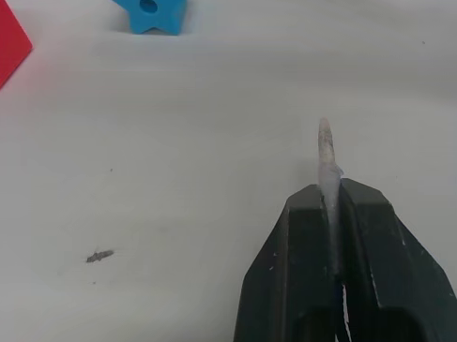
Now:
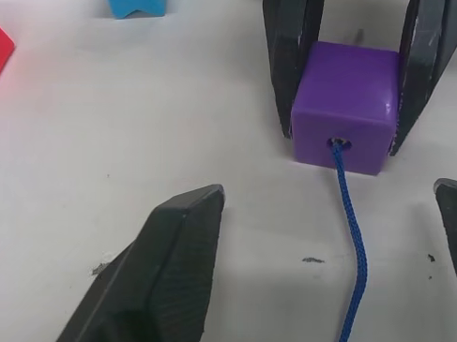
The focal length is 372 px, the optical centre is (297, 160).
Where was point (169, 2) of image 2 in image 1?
[185, 23]
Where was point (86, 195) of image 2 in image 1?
[89, 186]
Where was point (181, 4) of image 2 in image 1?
[196, 26]
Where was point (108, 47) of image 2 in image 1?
[123, 57]
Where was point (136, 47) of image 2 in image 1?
[150, 59]
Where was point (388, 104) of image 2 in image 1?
moved
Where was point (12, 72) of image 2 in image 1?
[27, 71]
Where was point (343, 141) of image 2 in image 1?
moved
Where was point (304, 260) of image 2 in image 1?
hidden
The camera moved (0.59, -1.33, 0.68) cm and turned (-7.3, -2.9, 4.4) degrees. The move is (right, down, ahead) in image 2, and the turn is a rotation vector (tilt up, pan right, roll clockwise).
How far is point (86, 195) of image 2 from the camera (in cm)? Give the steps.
Same point in image 1: (89, 186)
Lens distortion: small
With the camera's turn undone = (89, 186) rotated by (7.3, 2.9, -4.4) degrees = (114, 153)
Disparity in y = 153 - 195 = -42 px
Pixels from centre = 153 - 160 = -7 px
Depth = (focal length * move down - pixels from centre * move ahead) / disparity = (372 * (-1.33) - (-7) * 0.68) / (-42) = (-494.76 - (-4.76)) / (-42) = -490 / (-42) = 11.7 cm
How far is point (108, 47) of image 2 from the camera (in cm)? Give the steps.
Same point in image 1: (123, 57)
Lens distortion: small
With the camera's turn undone = (123, 57) rotated by (7.3, 2.9, -4.4) degrees = (129, 20)
Disparity in y = 20 - 47 = -27 px
Pixels from centre = 20 - 160 = -140 px
Depth = (focal length * move down - pixels from centre * move ahead) / disparity = (372 * (-1.33) - (-140) * 0.68) / (-27) = (-494.76 - (-95.2)) / (-27) = -399.56 / (-27) = 14.8 cm
